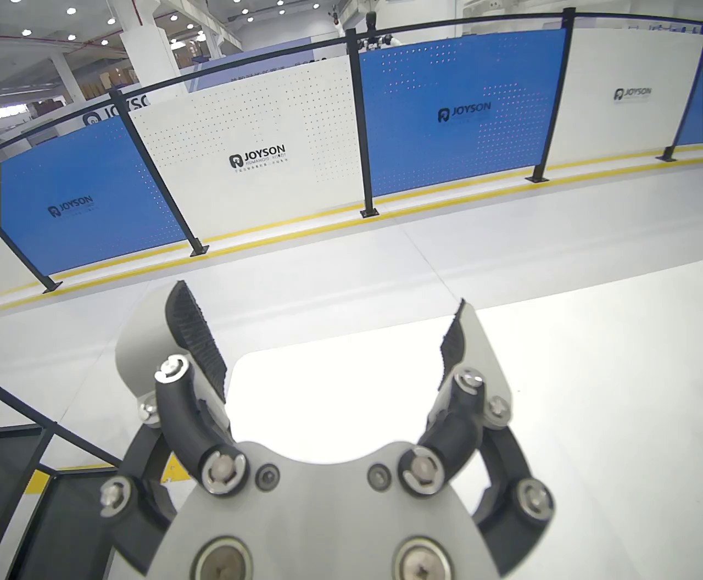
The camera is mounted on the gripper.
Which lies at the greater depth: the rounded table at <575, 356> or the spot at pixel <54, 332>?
the spot at pixel <54, 332>
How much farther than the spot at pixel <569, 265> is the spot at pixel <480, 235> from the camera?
0.32 metres
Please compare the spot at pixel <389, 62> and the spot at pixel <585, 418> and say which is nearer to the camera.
the spot at pixel <585, 418>
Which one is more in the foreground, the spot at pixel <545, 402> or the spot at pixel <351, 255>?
the spot at pixel <545, 402>
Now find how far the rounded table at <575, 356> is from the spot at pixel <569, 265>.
1.34 metres
